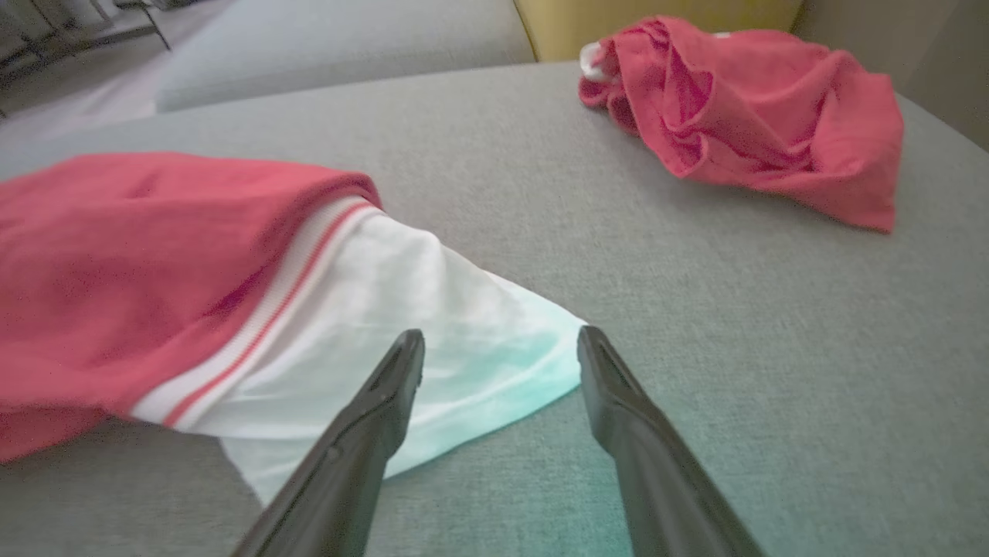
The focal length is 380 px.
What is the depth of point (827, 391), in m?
0.14
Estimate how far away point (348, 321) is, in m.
0.13
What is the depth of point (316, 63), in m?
0.50
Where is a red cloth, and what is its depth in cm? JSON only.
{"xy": [760, 113], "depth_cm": 18.0}
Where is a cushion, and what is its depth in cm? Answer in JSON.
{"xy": [794, 323], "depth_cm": 16.0}
